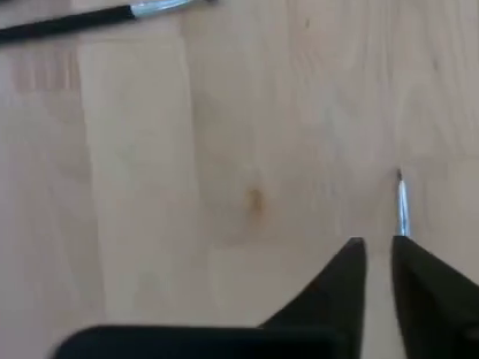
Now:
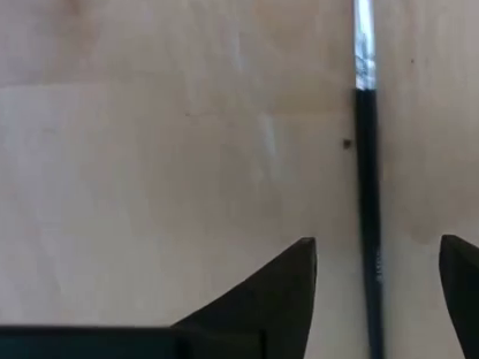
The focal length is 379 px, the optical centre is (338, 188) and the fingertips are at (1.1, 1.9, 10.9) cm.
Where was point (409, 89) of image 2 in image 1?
[428, 236]
